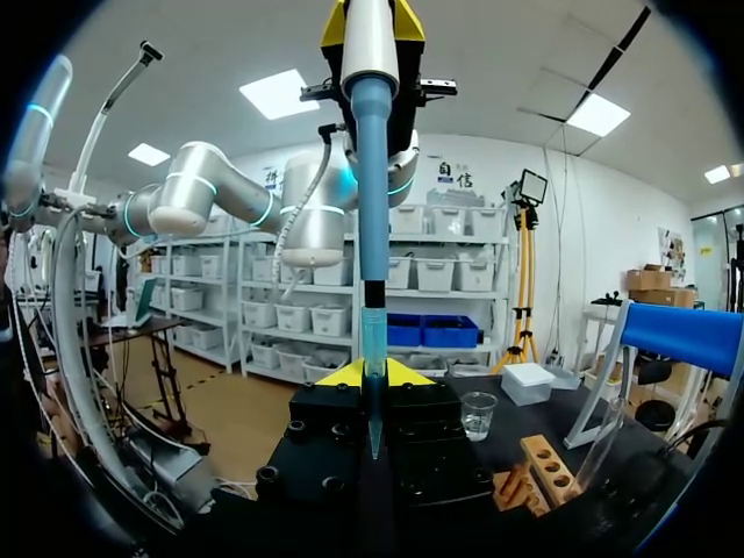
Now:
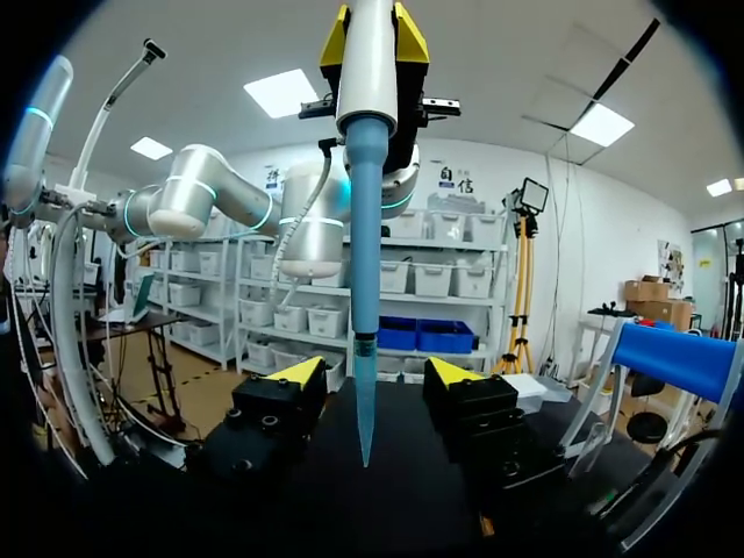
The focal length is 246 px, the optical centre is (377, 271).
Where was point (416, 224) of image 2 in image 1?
[416, 220]
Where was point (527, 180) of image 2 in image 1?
[525, 172]
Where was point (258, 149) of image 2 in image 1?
[256, 151]
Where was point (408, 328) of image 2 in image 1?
[413, 324]
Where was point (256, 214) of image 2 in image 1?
[257, 210]
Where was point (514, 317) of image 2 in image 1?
[518, 310]
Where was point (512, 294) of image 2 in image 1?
[515, 287]
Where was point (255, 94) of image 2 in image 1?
[250, 96]
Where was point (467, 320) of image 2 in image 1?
[471, 314]
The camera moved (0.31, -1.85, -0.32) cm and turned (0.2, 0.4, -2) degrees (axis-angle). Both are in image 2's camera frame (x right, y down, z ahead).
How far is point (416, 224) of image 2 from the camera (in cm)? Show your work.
In image 1: (416, 220)
Lens distortion: small
Without the rotation = (416, 220) rotated by (-0.2, -0.4, 2) degrees = (416, 222)
Shift in y = 222 − 224 = -2 px, too small to triangulate
Estimated depth ≈ 181.8 cm
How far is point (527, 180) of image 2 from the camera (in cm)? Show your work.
In image 1: (525, 172)
Lens distortion: too large to triangulate
Estimated depth ≈ 138.3 cm
